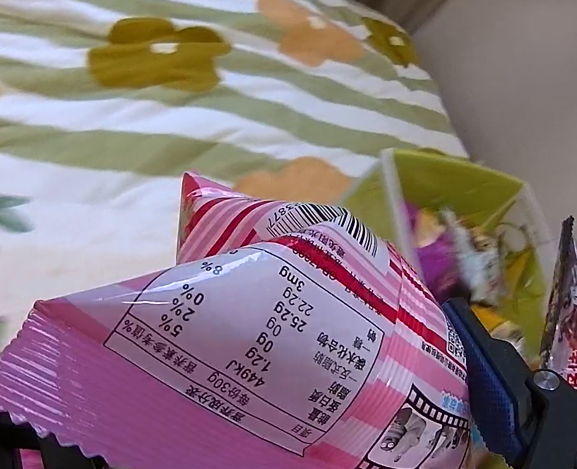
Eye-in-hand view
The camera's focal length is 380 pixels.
**distance from camera to the surface at (338, 153)? Reply in plain English.**
Somewhere near 767 mm.

**Quick one: the surface at (382, 118) nearer the lens than the surface at (52, 270)? Reply YES or NO.**
NO

**Report the depth value at the surface at (324, 67). Reply in plain English.**
Looks like 854 mm.

**Taking 2000 mm as the threshold, is the surface at (501, 14) beyond it from the camera? Reply YES or NO.**
NO

**Which sits further from the lens, the surface at (419, 128) or the surface at (10, 332)? Reply in plain English.**
My answer is the surface at (419, 128).

